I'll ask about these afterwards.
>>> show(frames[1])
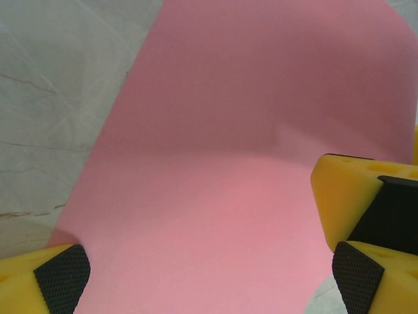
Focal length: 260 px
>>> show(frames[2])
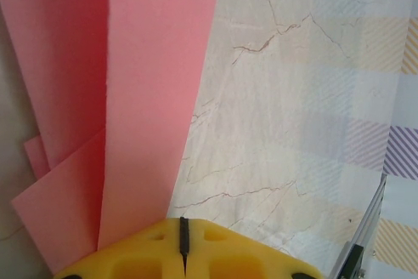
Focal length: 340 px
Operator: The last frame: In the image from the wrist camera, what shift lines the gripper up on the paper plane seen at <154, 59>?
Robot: 0.007 m left and 0.050 m up.
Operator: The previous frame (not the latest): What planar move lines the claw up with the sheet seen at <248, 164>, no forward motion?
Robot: About 0.020 m right and 0.014 m up.
